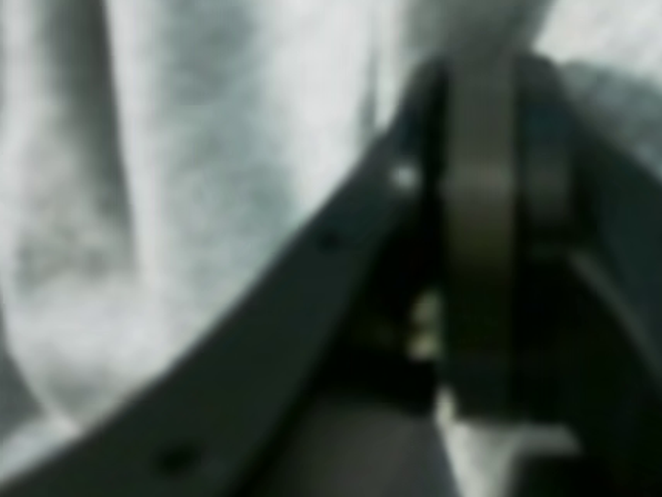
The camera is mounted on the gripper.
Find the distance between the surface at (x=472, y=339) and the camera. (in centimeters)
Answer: 9.6 cm.
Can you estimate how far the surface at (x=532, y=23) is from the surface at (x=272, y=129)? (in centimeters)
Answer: My estimate is 5.2 cm.
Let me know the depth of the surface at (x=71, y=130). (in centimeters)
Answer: Around 18.8 cm.
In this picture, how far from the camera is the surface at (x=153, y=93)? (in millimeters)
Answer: The camera is 161 mm from the surface at (x=153, y=93).
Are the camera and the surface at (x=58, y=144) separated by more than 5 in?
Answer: Yes
